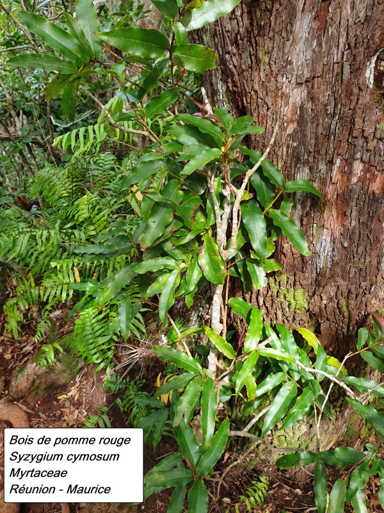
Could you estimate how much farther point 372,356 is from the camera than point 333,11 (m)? 0.123 m.
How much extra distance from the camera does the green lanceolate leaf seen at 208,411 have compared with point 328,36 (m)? 0.084 m.
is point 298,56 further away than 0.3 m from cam Yes.
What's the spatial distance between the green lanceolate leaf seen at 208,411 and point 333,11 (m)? 0.576 m.
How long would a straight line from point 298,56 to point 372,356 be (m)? 0.461 m.
